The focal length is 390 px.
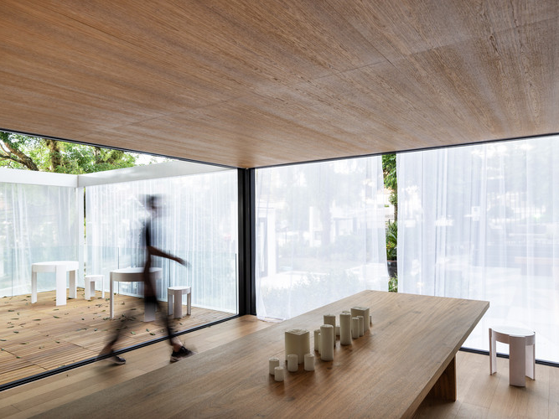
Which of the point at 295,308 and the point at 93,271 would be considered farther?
the point at 93,271

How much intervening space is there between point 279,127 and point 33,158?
403 inches

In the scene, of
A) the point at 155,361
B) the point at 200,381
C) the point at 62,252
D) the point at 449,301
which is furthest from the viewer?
the point at 62,252

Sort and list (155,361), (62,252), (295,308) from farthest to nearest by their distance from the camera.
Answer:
(62,252)
(295,308)
(155,361)

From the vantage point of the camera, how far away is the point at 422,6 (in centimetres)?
144

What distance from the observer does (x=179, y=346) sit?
14.0ft

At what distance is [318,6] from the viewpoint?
1.43 metres

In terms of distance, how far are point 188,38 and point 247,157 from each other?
318cm

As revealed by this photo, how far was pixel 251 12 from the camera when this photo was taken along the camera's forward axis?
145 cm

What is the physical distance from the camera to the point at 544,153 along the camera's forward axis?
3895 millimetres

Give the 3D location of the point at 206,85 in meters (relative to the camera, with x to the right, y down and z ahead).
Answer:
(-0.42, -0.71, 2.22)

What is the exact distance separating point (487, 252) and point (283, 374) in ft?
10.8

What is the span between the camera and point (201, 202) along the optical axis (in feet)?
19.7

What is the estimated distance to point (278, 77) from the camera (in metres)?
2.13

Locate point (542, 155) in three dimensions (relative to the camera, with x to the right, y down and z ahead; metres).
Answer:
(2.54, -0.52, 3.90)

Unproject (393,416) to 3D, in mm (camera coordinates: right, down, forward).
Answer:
(383, 699, 1340)

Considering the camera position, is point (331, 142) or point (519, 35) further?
point (331, 142)

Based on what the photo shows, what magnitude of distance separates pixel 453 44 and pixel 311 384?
5.21ft

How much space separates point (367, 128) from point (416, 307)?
1517 mm

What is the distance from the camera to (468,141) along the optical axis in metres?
4.06

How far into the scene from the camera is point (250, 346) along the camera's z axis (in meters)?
2.11

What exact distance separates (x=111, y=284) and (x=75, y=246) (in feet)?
8.74

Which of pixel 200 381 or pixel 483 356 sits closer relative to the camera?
pixel 200 381
